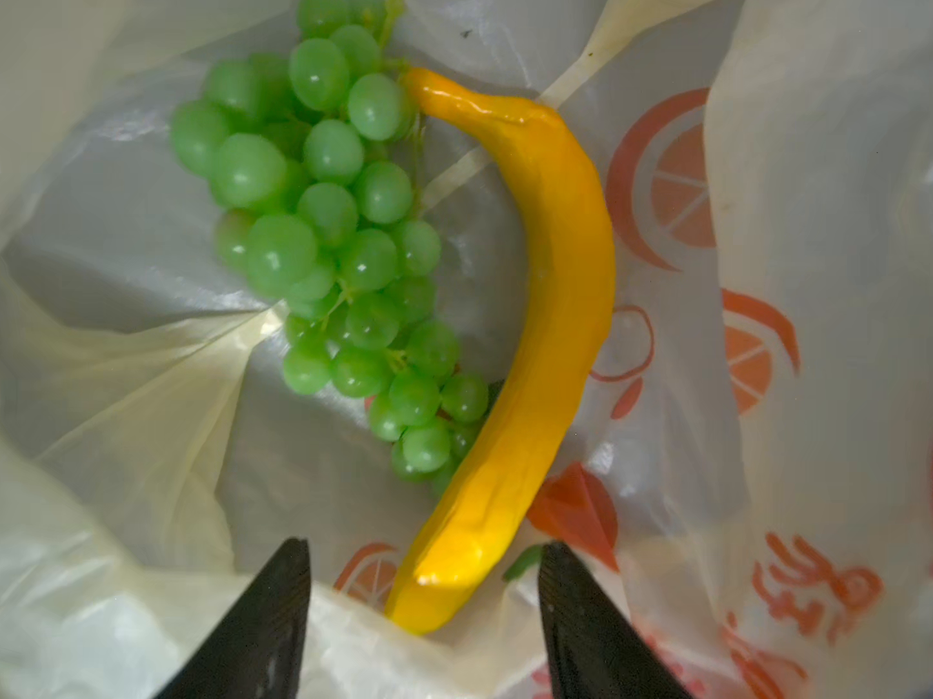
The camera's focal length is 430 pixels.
How far should you strafe to line up with the banana at pixel [545, 300], in centimetres?
Right 4.5 centimeters.
From the fingertips, how far forward (along the gripper axis) is the banana at pixel [545, 300], in centimetres?
8.1 centimeters.
